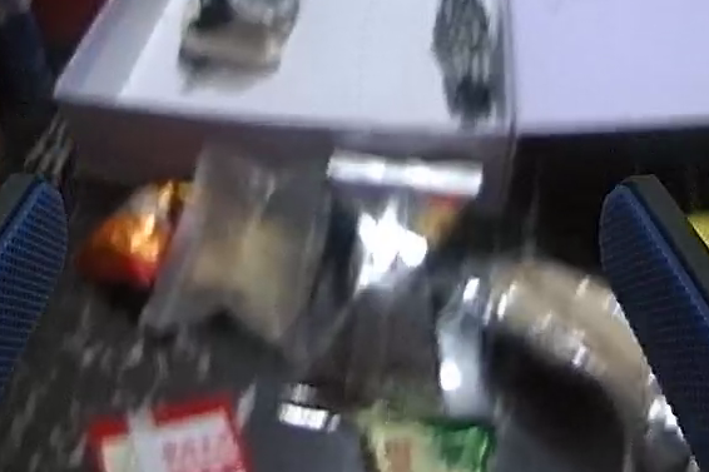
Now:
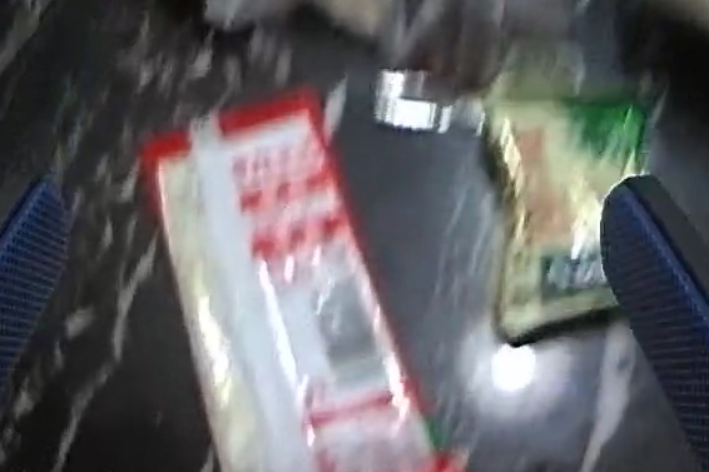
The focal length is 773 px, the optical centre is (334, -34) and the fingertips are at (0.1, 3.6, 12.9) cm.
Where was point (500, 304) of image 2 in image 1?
out of view
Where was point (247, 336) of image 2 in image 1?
out of view
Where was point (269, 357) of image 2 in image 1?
out of view
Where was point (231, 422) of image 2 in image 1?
out of view
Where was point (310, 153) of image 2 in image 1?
[225, 445]
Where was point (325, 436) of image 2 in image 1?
out of view
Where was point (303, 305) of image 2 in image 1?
out of view
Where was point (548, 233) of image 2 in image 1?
out of view
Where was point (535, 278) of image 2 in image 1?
out of view
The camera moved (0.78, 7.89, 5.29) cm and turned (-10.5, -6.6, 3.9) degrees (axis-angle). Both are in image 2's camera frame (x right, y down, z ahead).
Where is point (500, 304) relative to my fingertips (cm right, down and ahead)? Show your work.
Match in image 1: out of view, so can't triangulate
Estimated depth ~ 18.4 cm
Right of the camera ~ 4.3 cm
Down from the camera ~ 8.8 cm
From the fingertips = (right, down, depth) - fingertips = (4.3, 8.8, 18.4) - (0.1, 3.6, 12.9) = (4.2, 5.2, 5.5) cm
Between the fingers? no
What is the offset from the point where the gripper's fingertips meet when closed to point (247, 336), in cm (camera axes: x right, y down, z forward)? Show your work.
Match in image 1: out of view, so can't triangulate
Estimated depth ~ 18.7 cm
Right of the camera ~ -2.3 cm
Down from the camera ~ 9.8 cm
From the fingertips = (right, down, depth) - fingertips = (-2.3, 9.8, 18.7) - (0.1, 3.6, 12.9) = (-2.4, 6.2, 5.8) cm
Between the fingers? no
